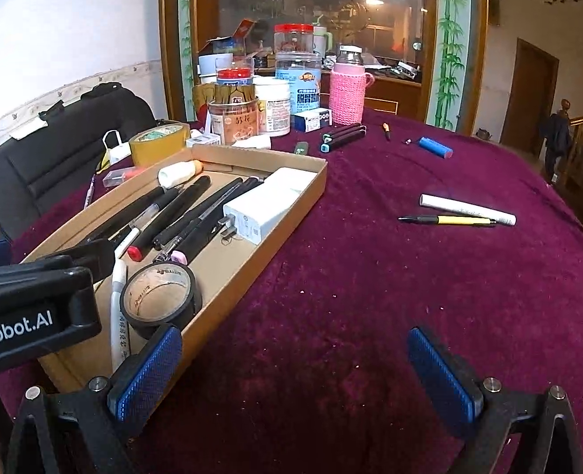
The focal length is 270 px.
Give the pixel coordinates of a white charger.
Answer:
(261, 209)

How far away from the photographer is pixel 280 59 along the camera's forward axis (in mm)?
474

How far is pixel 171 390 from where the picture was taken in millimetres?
132

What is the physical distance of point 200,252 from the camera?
0.723 feet

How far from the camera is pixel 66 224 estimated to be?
21.0 cm

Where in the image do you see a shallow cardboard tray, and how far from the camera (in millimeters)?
[299,211], 243 millimeters

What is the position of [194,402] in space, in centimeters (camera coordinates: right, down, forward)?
(-5.6, 9.4, 12.8)

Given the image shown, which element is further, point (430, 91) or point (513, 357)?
point (430, 91)

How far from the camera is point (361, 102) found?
533 millimetres

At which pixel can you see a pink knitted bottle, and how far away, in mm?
(347,94), 512 mm

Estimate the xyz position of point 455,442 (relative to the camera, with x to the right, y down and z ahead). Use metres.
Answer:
(0.095, 0.118, 0.101)

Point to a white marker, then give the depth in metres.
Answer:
(469, 209), 0.280 metres

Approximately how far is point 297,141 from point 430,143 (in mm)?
268

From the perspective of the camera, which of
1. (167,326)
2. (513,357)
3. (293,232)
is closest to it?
(167,326)

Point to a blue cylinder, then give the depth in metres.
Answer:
[436, 147], 0.457 metres

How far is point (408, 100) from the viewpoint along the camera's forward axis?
3.533ft

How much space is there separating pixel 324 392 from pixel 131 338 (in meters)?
0.13

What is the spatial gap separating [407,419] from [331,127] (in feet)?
1.75

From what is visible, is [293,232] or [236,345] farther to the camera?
[293,232]

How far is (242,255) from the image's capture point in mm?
219

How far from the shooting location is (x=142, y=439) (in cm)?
10.4

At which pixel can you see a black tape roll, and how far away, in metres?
[161, 298], 0.182 metres

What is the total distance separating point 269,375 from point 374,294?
9.9 centimetres
